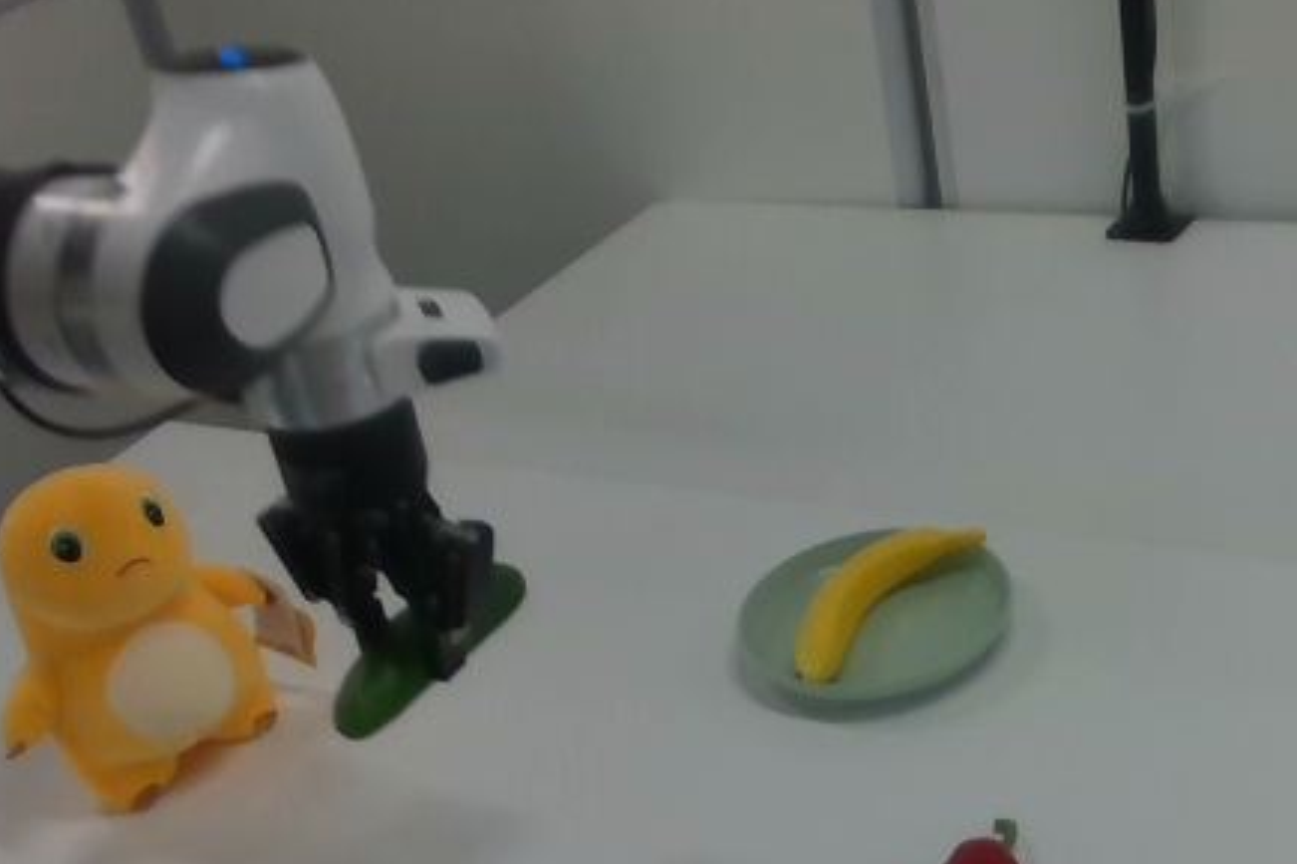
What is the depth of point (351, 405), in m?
0.90
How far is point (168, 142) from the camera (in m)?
0.80
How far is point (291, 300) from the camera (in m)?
0.82
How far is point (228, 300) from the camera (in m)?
0.78
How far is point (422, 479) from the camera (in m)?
0.96
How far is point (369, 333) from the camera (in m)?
0.90
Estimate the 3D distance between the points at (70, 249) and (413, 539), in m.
0.24
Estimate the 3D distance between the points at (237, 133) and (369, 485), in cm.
19.7
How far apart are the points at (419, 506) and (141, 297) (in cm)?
22.2
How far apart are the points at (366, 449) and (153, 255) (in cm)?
18.0
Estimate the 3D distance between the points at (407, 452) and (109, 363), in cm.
18.1
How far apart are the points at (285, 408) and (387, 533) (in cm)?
9.8
